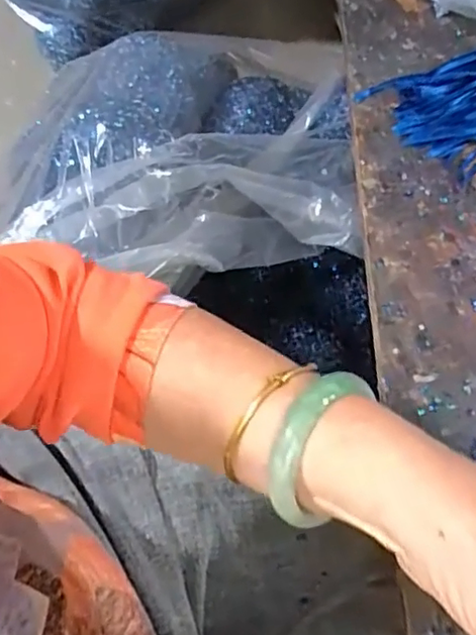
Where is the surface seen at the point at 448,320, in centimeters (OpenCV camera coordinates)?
(17.1, -0.1, 49.8)

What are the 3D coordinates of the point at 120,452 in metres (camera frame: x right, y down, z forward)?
(-0.092, 0.101, 0.480)

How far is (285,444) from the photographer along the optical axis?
0.251m

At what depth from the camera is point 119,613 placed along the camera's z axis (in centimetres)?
37.7

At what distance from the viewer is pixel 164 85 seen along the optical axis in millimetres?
693

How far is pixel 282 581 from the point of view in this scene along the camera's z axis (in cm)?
50.1

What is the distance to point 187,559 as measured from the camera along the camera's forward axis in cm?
46.3

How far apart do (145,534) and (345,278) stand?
0.499 meters

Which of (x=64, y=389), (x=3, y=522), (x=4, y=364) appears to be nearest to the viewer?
(x=4, y=364)

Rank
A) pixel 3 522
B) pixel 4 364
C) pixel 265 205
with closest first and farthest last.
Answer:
1. pixel 4 364
2. pixel 3 522
3. pixel 265 205

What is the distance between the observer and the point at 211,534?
467 mm

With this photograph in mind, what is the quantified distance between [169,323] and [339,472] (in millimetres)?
104

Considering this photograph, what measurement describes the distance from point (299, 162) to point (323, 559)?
393 millimetres

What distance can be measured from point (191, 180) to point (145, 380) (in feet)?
1.242

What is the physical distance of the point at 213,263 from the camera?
592mm

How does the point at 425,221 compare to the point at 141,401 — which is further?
the point at 425,221

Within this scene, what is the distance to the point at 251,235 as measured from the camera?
0.623m

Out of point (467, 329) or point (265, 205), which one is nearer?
point (467, 329)

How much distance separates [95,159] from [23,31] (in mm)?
862

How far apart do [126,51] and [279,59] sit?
0.213m

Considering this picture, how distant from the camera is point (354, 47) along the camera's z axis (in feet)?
1.979

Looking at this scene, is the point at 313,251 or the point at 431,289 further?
the point at 313,251

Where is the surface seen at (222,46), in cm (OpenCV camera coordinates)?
(-2.0, -35.6, 72.4)
